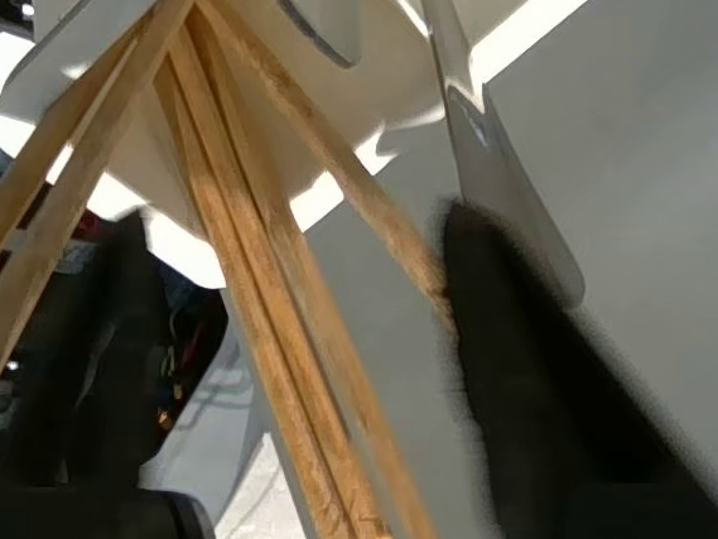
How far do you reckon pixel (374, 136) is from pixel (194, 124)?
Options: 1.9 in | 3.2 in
1.9 in
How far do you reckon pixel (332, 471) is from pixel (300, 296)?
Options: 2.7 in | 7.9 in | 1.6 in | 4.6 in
1.6 in
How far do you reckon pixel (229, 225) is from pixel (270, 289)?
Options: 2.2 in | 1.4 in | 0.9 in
0.9 in
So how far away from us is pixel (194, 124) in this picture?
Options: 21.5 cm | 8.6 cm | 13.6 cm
21.5 cm
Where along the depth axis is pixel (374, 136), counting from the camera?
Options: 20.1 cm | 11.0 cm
20.1 cm
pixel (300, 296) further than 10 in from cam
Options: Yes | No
No
